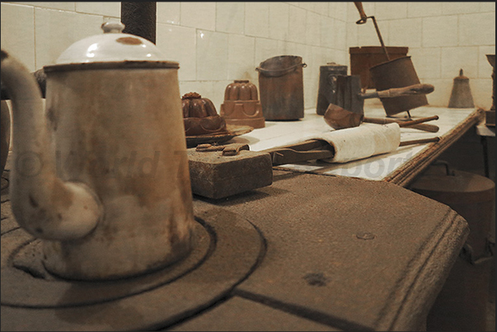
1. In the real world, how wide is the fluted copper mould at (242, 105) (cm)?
12.9 cm
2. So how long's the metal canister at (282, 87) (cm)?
18.8 cm
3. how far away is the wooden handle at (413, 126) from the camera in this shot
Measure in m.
1.776 m
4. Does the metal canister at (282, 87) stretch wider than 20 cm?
No
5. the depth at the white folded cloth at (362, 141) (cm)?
130.9 cm
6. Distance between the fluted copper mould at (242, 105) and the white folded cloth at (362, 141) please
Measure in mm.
529 mm
